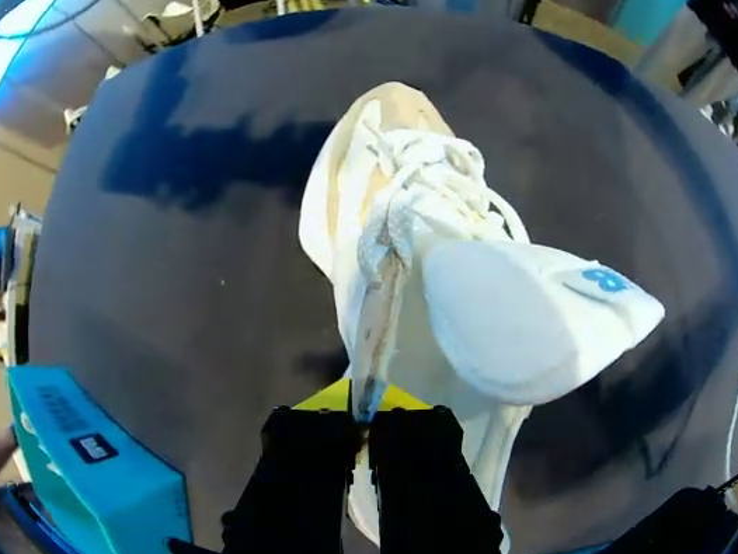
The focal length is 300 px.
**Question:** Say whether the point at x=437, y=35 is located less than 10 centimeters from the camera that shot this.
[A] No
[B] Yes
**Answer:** [A] No

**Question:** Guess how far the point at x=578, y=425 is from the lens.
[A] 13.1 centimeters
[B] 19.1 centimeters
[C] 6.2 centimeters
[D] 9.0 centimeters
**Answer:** [B] 19.1 centimeters

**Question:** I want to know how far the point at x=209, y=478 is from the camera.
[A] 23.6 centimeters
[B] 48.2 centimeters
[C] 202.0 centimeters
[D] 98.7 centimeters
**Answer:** [A] 23.6 centimeters

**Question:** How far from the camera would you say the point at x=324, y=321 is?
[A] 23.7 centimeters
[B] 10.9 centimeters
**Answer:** [A] 23.7 centimeters

